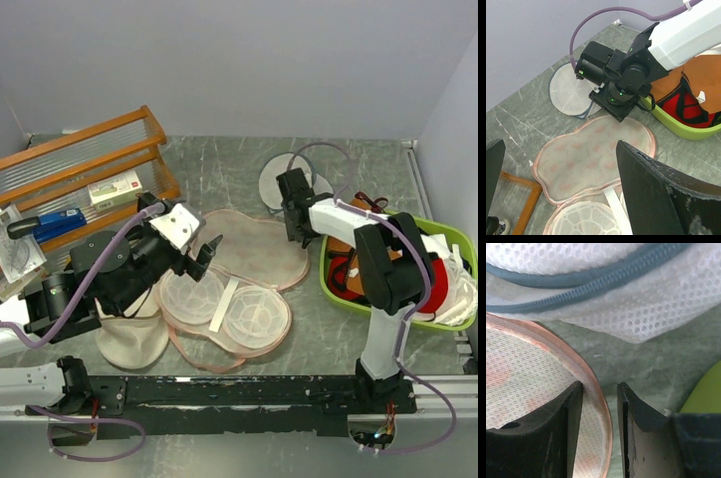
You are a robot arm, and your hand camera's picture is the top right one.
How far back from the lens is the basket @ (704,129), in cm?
About 46.2 centimetres.
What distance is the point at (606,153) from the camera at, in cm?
About 53.6 centimetres.
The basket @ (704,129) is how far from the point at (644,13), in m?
About 0.510 metres.
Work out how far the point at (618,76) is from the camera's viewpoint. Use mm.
About 373 millimetres.
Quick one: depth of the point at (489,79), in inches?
About 24.8 inches.
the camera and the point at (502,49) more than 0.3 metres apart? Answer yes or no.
Yes.
